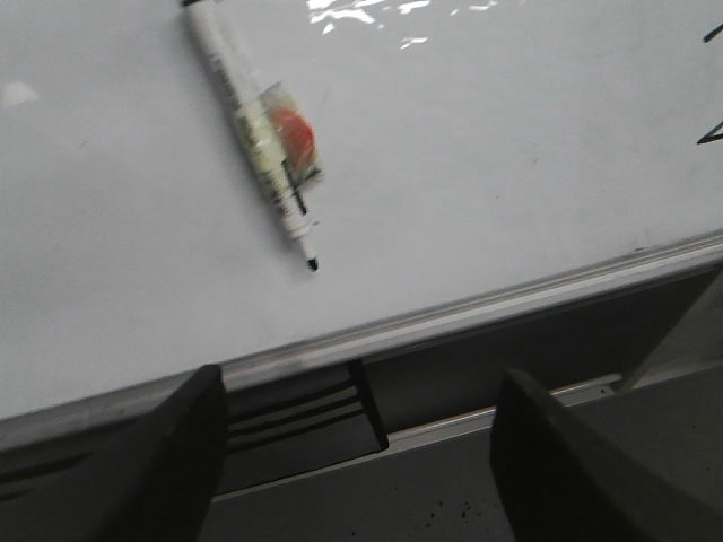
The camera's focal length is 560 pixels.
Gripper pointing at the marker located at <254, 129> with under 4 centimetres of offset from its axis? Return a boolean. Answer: False
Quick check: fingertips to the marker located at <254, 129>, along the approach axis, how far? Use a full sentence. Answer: Along where the gripper points, the separation between its tips and the marker located at <254, 129> is 14.1 centimetres.
